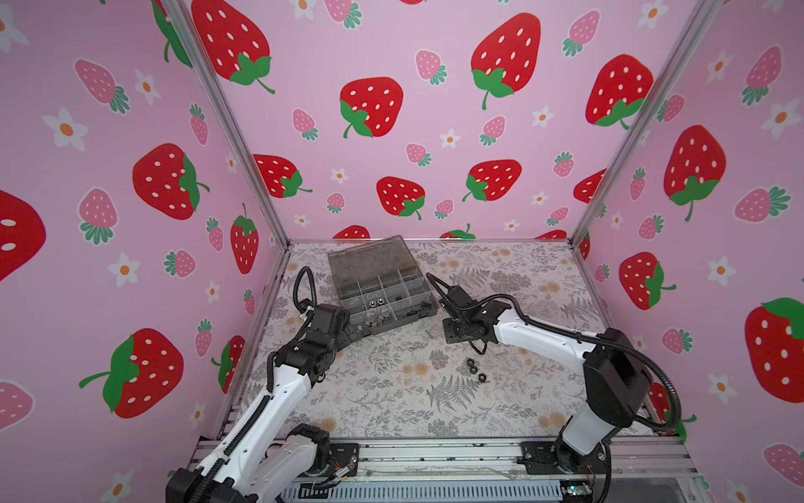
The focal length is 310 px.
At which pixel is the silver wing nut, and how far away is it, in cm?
(371, 323), 98.2 cm
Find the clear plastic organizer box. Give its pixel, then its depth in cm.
(383, 286), 102.2 cm
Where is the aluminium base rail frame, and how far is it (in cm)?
(383, 470), 74.4 cm
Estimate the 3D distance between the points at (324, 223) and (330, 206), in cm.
8.3
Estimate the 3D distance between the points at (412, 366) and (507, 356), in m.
0.290
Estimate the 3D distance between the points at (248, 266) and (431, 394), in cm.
72.3
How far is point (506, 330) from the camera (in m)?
0.591
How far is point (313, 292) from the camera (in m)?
0.621
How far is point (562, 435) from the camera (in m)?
0.655
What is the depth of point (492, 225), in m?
1.217
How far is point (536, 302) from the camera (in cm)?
105.6
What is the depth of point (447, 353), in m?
0.938
